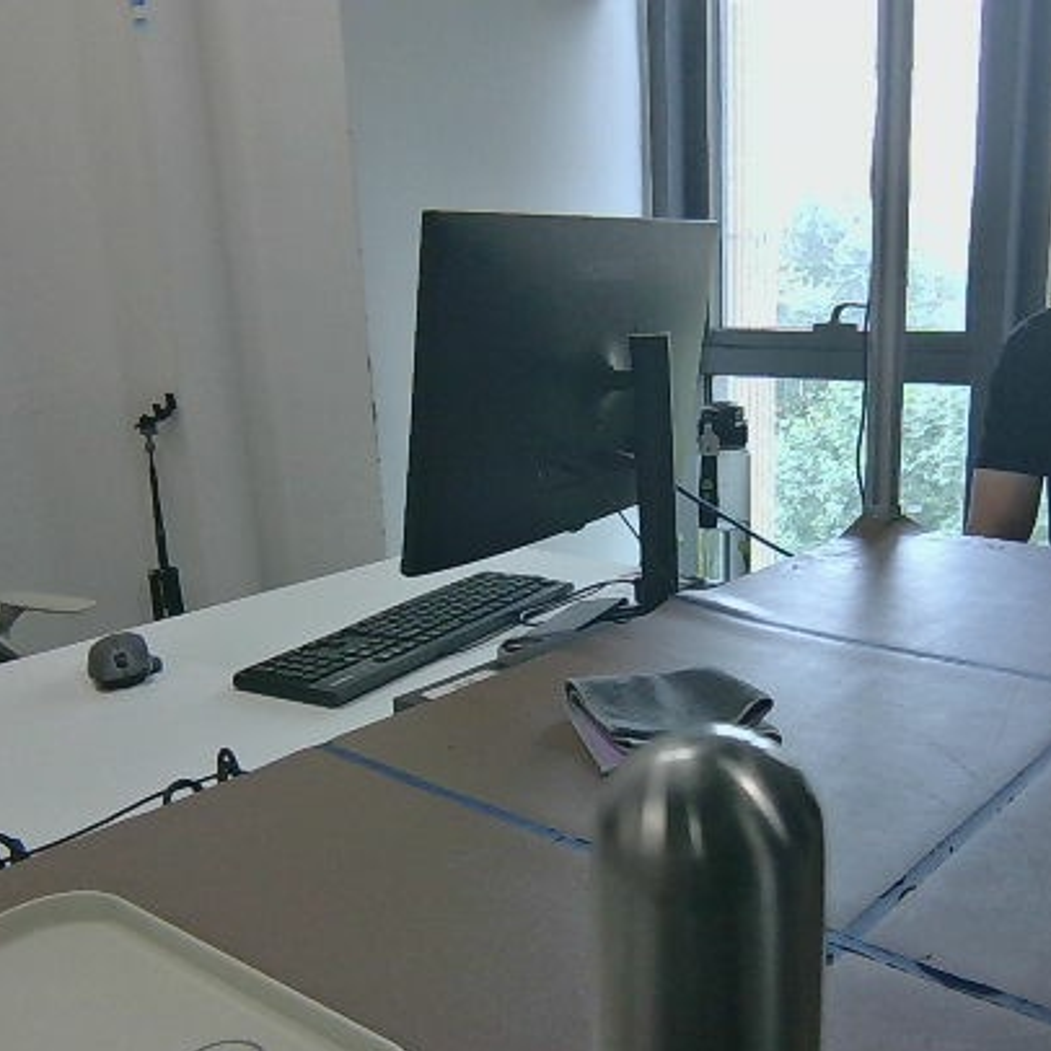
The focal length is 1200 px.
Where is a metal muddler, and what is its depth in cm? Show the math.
Pixel: (708, 840)
Edge pixels: (600, 981), (820, 991)
Apparent span = sqrt((820 - 600)**2 + (991 - 981)**2) = 220 px
Real span ~ 1.9 cm
Distance from the camera = focal length * real span / apparent span = 1200 * 1.9 / 220 = 10.4 cm
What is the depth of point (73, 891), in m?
0.633
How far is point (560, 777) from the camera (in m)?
0.751
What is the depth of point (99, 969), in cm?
55.9
